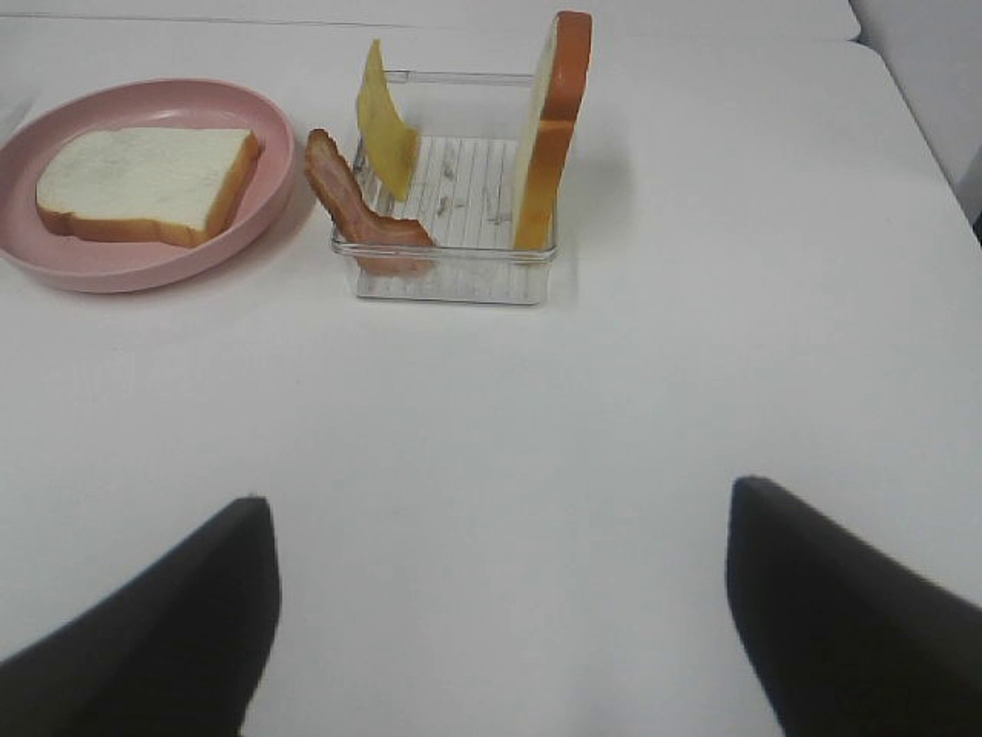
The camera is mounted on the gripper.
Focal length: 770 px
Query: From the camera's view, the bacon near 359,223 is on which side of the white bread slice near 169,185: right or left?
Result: right
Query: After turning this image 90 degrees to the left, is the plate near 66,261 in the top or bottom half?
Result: bottom
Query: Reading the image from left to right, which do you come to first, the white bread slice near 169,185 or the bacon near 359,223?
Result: the white bread slice
